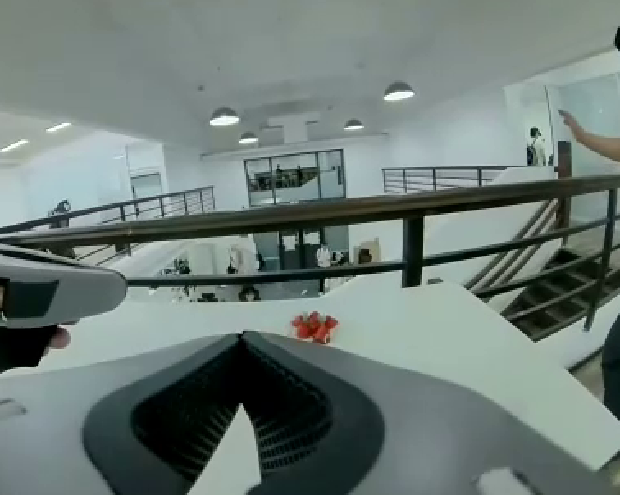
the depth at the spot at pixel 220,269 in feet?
26.7 feet.
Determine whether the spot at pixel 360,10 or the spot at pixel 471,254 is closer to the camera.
The spot at pixel 471,254.
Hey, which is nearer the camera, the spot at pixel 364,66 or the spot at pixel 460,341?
The spot at pixel 460,341.
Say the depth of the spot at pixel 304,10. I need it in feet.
8.9 feet.
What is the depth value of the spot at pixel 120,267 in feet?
10.1 feet.
